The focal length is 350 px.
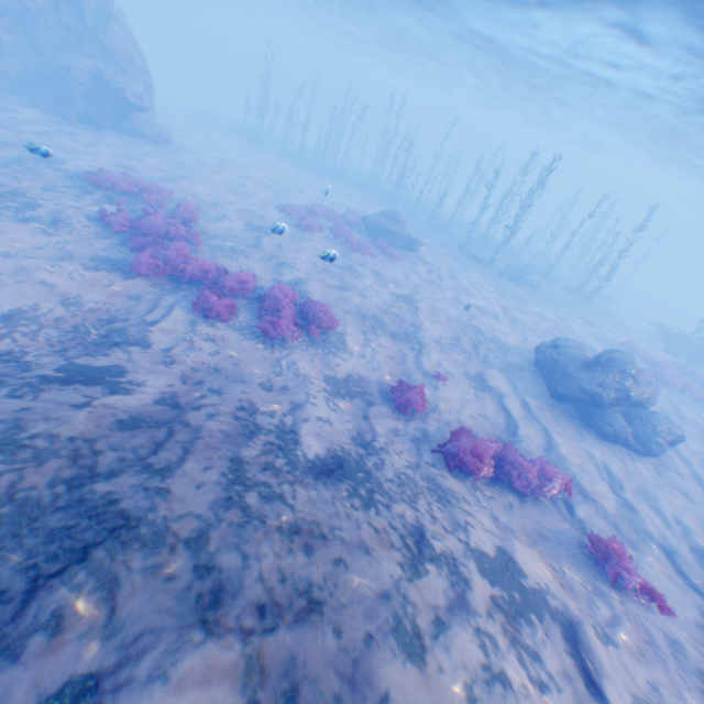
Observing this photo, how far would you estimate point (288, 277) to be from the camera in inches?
529

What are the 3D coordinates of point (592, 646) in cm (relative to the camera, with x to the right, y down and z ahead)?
(324, 396, 474)

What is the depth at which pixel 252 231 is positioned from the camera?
16.0 meters

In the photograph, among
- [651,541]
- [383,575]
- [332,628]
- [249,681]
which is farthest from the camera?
[651,541]

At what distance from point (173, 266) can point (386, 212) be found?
15452mm

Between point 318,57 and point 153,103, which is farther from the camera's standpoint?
point 318,57

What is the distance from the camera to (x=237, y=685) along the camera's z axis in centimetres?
274

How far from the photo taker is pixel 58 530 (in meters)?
3.32

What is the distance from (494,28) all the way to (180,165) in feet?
68.3

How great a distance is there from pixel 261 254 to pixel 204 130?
26.3 metres

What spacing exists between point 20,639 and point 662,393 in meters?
23.2

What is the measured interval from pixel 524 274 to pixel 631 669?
91.1 feet

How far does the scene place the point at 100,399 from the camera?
5.47 meters

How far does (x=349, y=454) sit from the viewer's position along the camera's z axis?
257 inches

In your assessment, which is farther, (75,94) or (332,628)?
(75,94)

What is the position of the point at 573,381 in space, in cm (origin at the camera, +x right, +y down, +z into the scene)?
(768, 101, 1220)

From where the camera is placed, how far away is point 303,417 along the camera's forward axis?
7250mm

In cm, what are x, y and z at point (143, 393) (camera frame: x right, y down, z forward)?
(-361, 71, 609)

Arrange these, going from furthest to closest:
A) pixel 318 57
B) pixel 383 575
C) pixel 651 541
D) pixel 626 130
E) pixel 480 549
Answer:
pixel 318 57, pixel 626 130, pixel 651 541, pixel 480 549, pixel 383 575

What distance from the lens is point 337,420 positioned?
25.2ft

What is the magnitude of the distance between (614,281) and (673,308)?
24.4ft

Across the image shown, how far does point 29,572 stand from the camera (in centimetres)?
296

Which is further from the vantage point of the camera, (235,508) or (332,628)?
(235,508)
